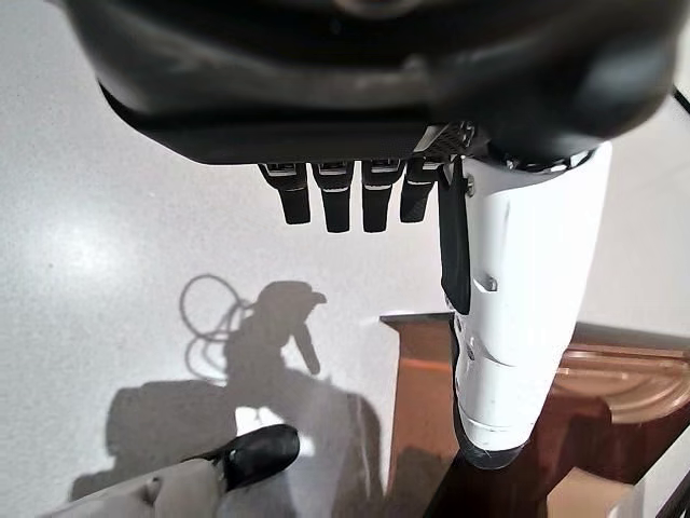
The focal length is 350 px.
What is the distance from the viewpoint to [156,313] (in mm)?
529

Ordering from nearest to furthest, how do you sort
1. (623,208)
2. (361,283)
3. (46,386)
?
(46,386), (361,283), (623,208)

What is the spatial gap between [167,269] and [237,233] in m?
0.122

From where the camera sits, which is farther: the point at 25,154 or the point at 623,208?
the point at 623,208

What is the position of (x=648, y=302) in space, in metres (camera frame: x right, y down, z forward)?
(0.679, 0.112, 0.800)

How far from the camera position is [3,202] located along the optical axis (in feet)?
1.705

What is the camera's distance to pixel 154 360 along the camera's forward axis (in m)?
0.507

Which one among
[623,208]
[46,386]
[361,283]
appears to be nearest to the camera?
[46,386]

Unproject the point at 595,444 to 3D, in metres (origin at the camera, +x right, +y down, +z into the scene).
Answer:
(0.430, 0.338, 0.618)

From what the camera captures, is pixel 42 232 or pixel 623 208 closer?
pixel 42 232

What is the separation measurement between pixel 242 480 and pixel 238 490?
0.126ft

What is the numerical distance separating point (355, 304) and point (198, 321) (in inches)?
10.08

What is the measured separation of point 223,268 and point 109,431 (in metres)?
0.265

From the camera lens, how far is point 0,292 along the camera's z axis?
482 mm

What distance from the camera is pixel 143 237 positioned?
22.07 inches

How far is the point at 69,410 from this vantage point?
1.509ft

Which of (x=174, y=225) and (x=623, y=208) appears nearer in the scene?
(x=174, y=225)

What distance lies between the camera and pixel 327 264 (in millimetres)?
634

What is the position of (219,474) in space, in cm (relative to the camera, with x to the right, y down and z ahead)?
(-16.8, 27.6, 43.7)

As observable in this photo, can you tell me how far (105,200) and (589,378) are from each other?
2.561 ft

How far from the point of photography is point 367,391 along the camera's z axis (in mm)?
578

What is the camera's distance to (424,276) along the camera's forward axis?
683 mm

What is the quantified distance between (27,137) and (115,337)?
36.2 centimetres
